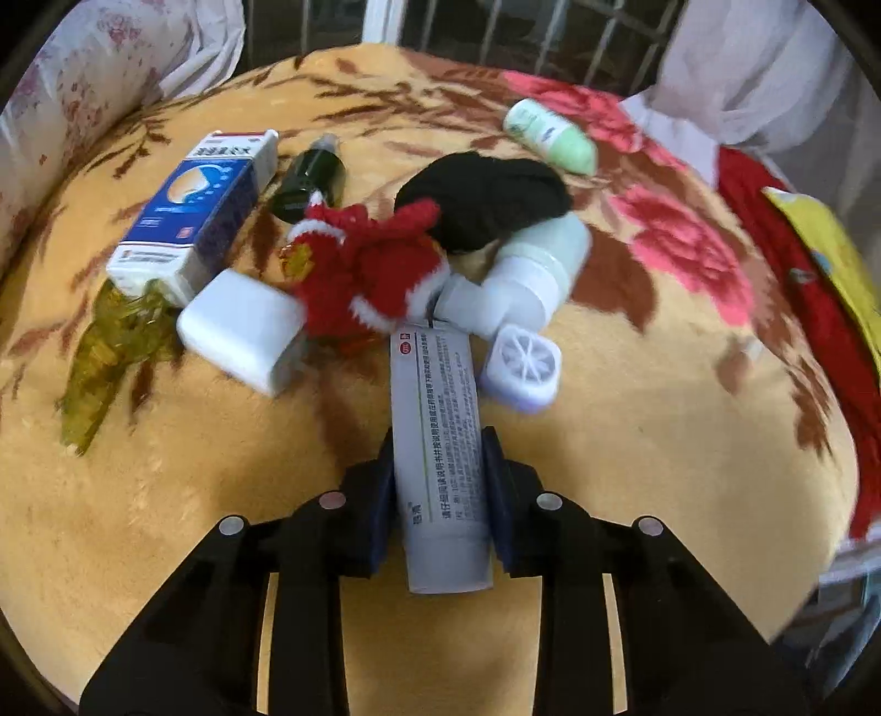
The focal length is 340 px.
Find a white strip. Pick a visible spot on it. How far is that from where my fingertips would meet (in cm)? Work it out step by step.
Where the fingertips would meet: pixel (442, 446), depth ≈ 13.1 cm
White strip: pixel (365, 314), depth ≈ 12.5 cm
Forward = object depth - fingertip depth = 12.5 - 13.1 = -0.6 cm
Right of the fingertips ≈ -2.9 cm
Down from the fingertips ≈ -5.1 cm
Straight-line distance = √(forward² + right² + down²) = √((-0.6)² + (-2.9)² + (-5.1)²) = 5.9 cm
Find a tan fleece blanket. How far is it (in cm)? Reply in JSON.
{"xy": [653, 426], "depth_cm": 14.0}
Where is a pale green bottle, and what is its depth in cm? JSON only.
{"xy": [530, 123], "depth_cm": 24.6}
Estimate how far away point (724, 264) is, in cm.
26.3
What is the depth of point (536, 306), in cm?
14.4
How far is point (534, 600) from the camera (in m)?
0.085
